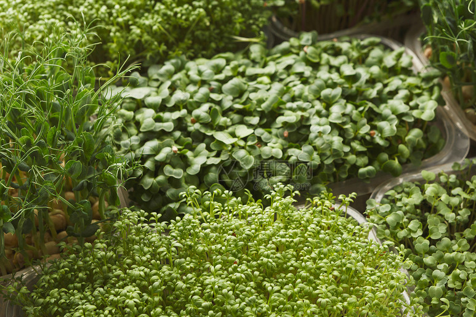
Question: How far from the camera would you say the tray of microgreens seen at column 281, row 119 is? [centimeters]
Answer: 32.2

